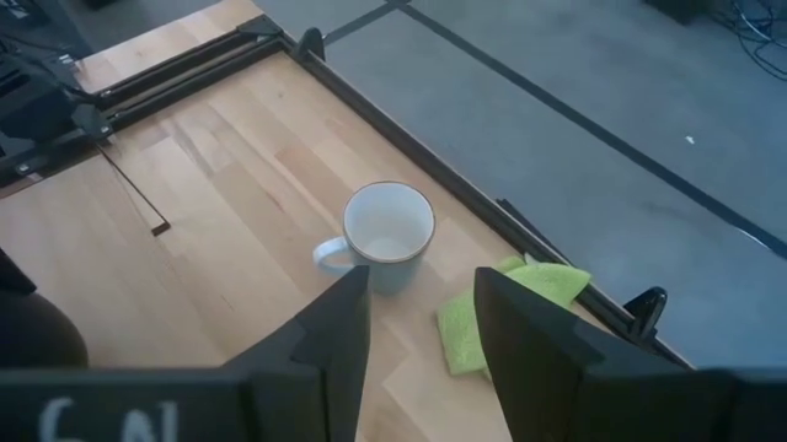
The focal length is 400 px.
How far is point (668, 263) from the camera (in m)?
1.479
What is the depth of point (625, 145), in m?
1.776
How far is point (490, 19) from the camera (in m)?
2.238
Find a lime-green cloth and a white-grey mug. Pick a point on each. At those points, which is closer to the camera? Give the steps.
Lime-green cloth: pixel (556, 281), depth: about 46.9 cm
White-grey mug: pixel (389, 214), depth: about 40.8 cm
Depths: 40.8 < 46.9
Closer: white-grey mug
